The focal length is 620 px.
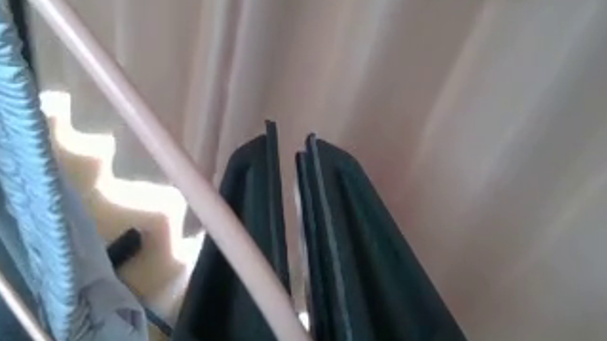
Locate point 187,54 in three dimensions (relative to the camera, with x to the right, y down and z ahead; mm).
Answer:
(-170, -170, 903)

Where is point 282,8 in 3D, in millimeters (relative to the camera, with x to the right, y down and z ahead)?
(-25, -197, 759)

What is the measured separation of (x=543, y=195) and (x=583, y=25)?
0.712 ft

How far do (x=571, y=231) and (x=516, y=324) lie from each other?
21.6 cm

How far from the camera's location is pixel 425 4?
2.145 ft

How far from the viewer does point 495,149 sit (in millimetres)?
728

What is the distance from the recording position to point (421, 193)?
0.833 meters

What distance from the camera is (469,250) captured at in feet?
2.803

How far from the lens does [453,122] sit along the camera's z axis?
0.731 meters

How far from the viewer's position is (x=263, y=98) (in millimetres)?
884

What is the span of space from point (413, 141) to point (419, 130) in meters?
0.020

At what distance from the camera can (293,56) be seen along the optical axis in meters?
0.797

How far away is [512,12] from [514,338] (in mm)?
513

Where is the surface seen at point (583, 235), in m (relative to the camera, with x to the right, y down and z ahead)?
(0.320, 0.075, 0.737)

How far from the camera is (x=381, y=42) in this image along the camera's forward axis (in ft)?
2.343

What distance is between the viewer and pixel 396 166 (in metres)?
0.825
